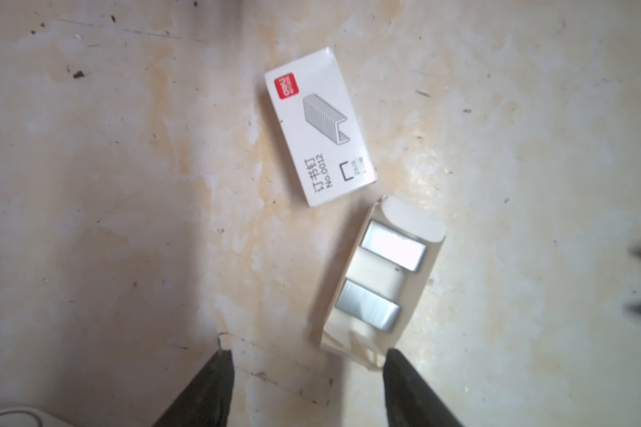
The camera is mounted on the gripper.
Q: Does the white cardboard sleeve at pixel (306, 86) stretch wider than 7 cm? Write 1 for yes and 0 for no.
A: 0
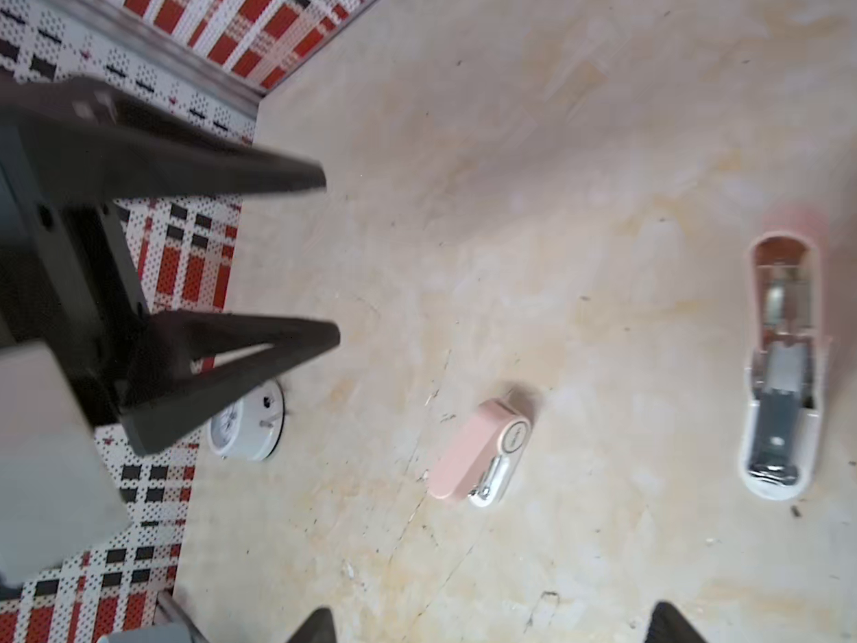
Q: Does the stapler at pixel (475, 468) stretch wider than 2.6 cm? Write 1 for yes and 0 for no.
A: 1
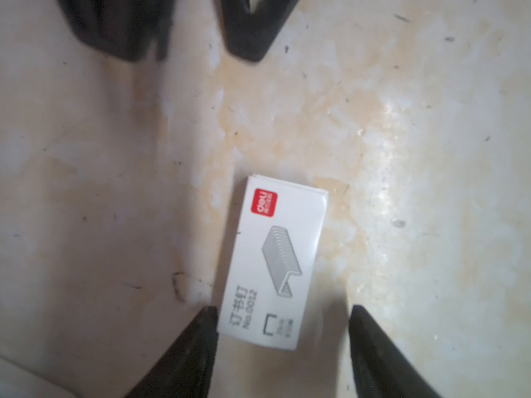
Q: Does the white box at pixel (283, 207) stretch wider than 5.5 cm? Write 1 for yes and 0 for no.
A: 0
